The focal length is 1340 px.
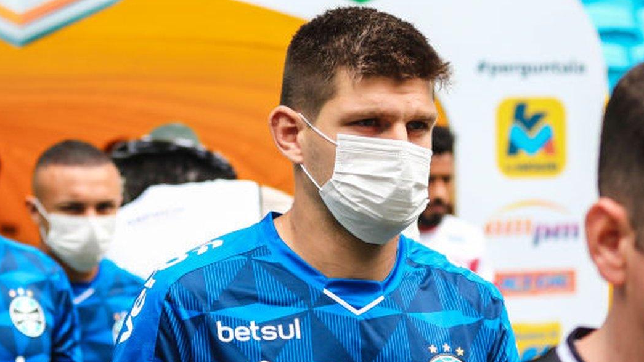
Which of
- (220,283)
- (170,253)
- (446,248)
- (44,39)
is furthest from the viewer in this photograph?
(44,39)

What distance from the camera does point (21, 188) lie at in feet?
24.0

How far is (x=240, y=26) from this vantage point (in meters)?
7.17

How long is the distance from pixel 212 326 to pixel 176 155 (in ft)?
12.5

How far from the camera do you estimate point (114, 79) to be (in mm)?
7144

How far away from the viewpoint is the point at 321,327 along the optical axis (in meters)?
2.51

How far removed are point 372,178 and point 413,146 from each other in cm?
13

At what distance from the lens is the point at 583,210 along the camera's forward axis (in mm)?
7627

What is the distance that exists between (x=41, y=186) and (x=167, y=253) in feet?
3.87

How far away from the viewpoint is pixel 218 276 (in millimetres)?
2526

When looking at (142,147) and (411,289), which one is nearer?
(411,289)

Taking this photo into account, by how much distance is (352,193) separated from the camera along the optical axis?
2.53 m

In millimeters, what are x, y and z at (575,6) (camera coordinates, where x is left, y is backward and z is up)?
(-1417, -7697, 975)

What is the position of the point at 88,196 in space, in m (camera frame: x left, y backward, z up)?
(0.96, -5.51, -0.06)

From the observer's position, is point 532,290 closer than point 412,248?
No

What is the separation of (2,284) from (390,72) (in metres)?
1.79

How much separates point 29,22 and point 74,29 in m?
0.24

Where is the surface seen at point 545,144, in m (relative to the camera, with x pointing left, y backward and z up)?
(-1.24, -7.61, 0.20)

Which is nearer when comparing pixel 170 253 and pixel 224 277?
pixel 224 277

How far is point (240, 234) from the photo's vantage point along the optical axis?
8.66ft

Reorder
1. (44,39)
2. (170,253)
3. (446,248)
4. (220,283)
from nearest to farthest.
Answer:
(220,283), (170,253), (446,248), (44,39)

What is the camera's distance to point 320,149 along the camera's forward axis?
2.63 metres

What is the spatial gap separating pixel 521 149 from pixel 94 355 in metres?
3.24
